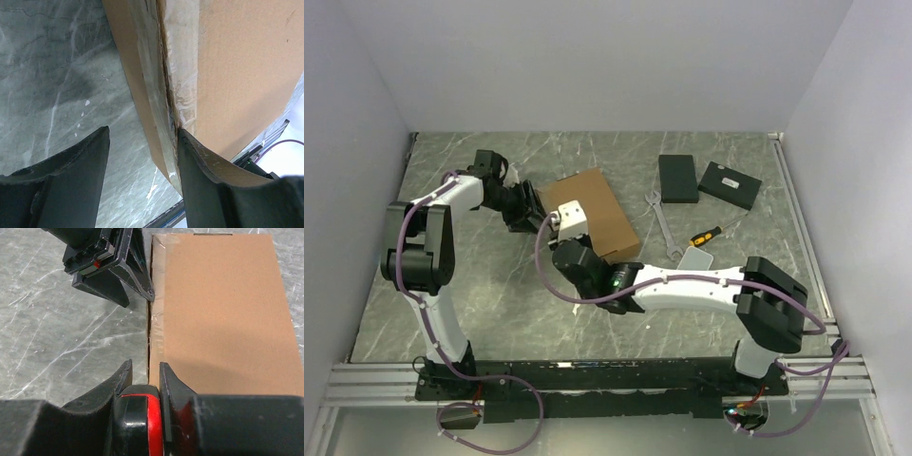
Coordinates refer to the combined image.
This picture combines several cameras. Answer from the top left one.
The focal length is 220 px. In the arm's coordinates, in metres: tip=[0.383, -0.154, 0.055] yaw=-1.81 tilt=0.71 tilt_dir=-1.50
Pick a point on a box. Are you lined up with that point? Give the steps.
Box: pixel (253, 53)
Going straight down, the gripper lands at: (107, 98)
Error right in the image ≈ 0.077 m
Error up in the image ≈ 0.042 m
Image right, in the arm's axes = (cos(yaw), sin(yaw)) = (cos(-1.81), sin(-1.81)) = (-0.237, -0.972)
Image up, in the arm's axes = (-sin(yaw), cos(yaw)) = (0.972, -0.237)
Move = error right × image right + error up × image up = 0.077 × (-0.237, -0.972) + 0.042 × (0.972, -0.237) = (0.023, -0.085) m
Goal = tip + move = (0.383, -0.154) + (0.023, -0.085) = (0.406, -0.239) m
Distance to move = √(0.023² + (-0.085)²) = 0.088 m
Lined up (within 0.02 m)? 0.088 ≥ 0.02, so no
